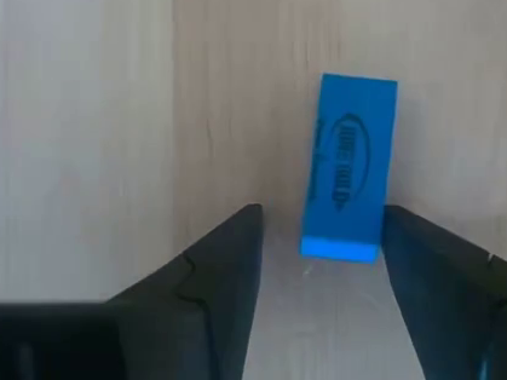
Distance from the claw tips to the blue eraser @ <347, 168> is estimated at 24 mm.
